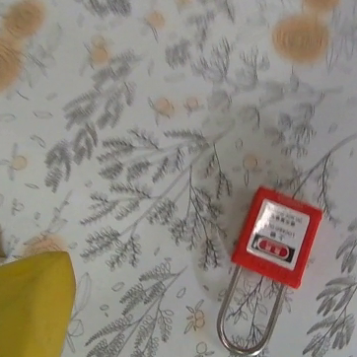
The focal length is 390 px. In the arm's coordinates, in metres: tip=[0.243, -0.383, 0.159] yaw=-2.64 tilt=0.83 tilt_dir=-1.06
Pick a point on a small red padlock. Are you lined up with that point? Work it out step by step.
Small red padlock: pixel (276, 237)
Spot straight below the gripper: (219, 275)
Offset right in the image ~ 0.032 m
Offset up in the image ~ 0.018 m
Image right, in the arm's axes = (cos(yaw), sin(yaw)) = (cos(-2.64), sin(-2.64)) = (-0.877, -0.481)
Image up, in the arm's axes = (-sin(yaw), cos(yaw)) = (0.481, -0.877)
Move = offset right * image right + offset up * image up = 0.032 * (-0.877, -0.481) + 0.018 * (0.481, -0.877) = (-0.019, -0.031) m
New position = tip + move = (0.243, -0.383) + (-0.019, -0.031) = (0.224, -0.414) m
Length of the move = sqrt((-0.019)**2 + (-0.031)**2) = 0.036 m
Lined up (within 0.02 m)? 0.036 >= 0.02, so no
